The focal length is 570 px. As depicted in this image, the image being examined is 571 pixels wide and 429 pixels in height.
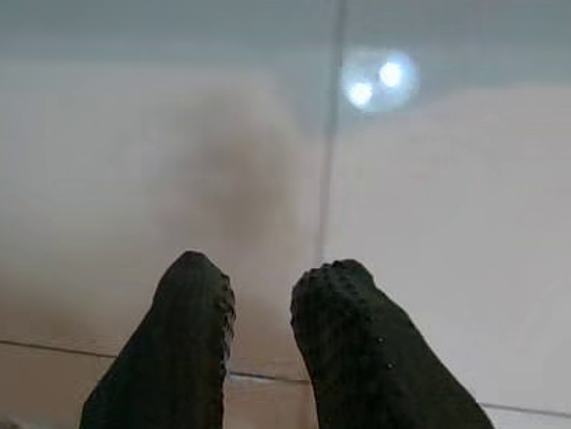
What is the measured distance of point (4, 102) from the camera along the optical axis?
776 millimetres

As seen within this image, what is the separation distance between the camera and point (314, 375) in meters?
0.092

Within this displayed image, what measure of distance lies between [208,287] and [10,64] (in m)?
0.832

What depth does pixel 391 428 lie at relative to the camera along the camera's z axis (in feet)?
0.208

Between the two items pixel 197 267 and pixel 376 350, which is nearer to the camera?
pixel 376 350

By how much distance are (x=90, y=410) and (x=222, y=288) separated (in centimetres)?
3.2

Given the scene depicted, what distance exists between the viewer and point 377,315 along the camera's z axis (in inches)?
3.09

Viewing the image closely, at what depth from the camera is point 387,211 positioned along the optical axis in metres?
0.701

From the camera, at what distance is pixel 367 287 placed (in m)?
0.089

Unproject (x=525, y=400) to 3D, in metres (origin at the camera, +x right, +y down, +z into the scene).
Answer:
(0.261, 0.204, 0.631)

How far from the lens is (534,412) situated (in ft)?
2.056

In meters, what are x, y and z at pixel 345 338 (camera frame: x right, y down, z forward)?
(0.008, 0.018, 0.080)

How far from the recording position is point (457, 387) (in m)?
0.070

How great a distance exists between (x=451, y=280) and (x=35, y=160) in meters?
0.575

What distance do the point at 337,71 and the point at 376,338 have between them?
27.79 inches

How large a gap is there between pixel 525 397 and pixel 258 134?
43.9cm

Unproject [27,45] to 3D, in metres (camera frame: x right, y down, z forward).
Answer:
(-0.379, -0.248, 0.793)

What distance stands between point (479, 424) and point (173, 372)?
0.118ft

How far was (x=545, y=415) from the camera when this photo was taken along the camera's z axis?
24.64 inches
